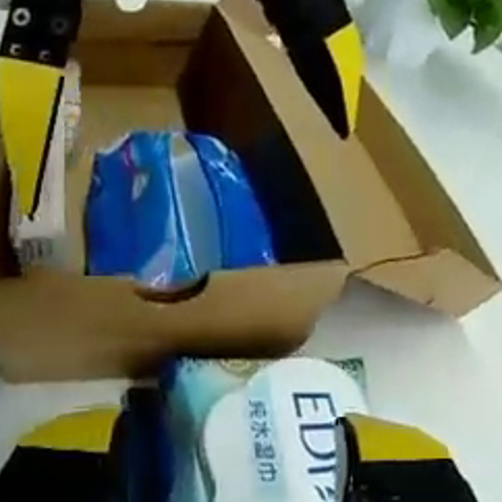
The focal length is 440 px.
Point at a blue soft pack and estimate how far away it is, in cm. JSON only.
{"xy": [175, 216], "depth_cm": 21.4}
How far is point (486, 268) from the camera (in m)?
0.27
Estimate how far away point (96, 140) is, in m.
0.33
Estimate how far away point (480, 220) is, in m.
0.38
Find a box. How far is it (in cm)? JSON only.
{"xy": [330, 206], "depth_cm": 21.1}
